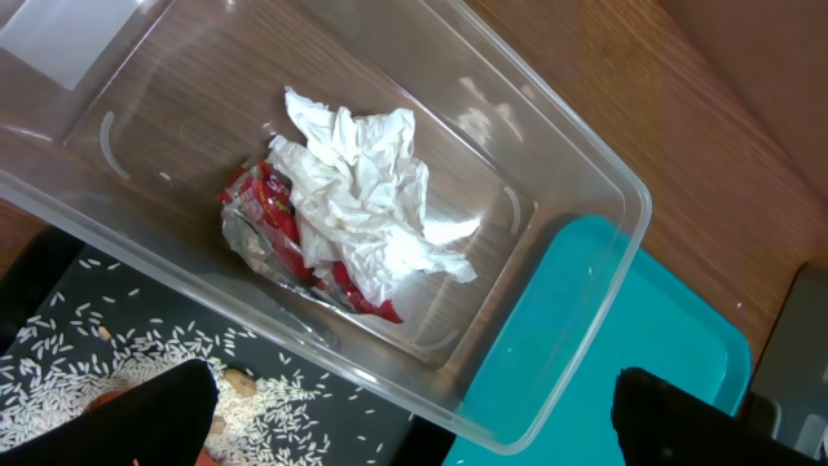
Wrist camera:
Prompt: Measure the gap from the fingertips to the white napkin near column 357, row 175. I need it in cm.
Response: 19.0 centimeters.

